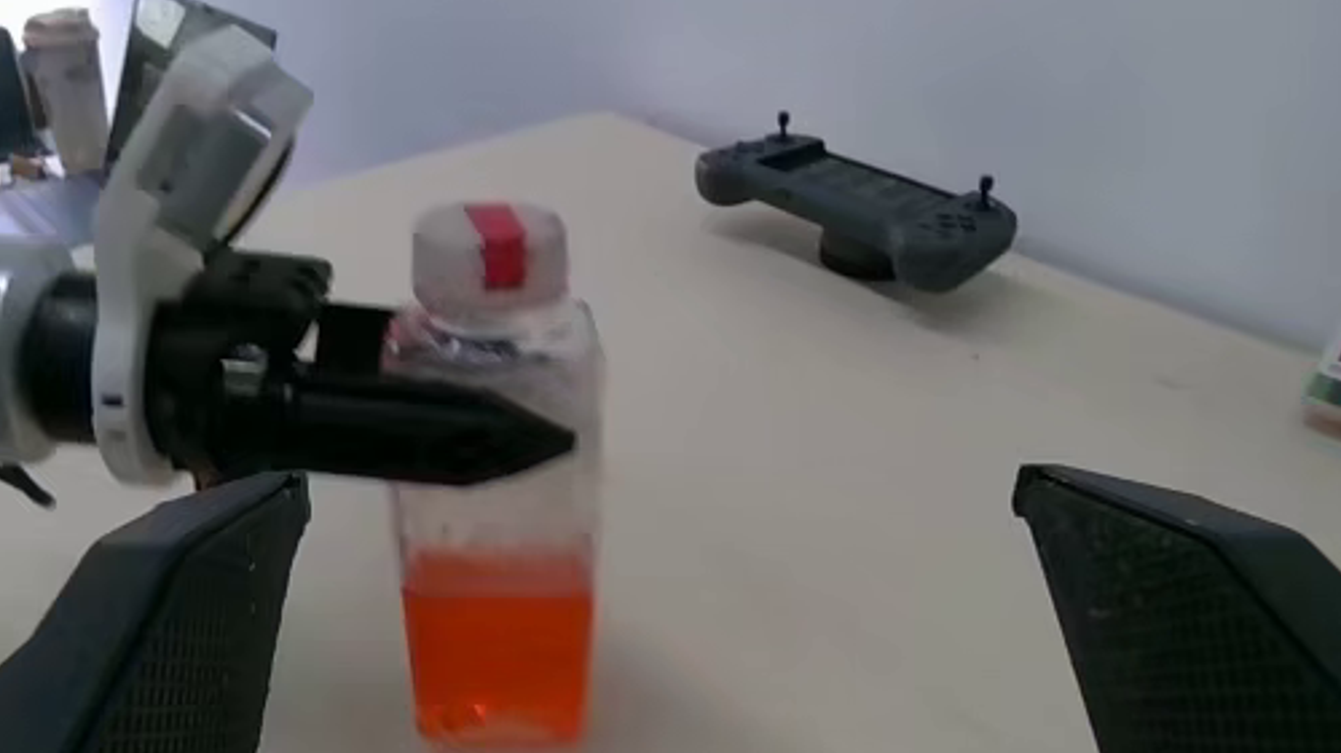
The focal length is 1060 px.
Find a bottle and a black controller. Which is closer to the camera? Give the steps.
Bottle: pixel (497, 652), depth ≈ 31.0 cm
Black controller: pixel (889, 229), depth ≈ 61.3 cm
Depths: 31.0 < 61.3
Closer: bottle
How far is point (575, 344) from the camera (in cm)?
27.0
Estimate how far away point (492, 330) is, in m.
0.265
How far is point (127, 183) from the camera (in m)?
0.258
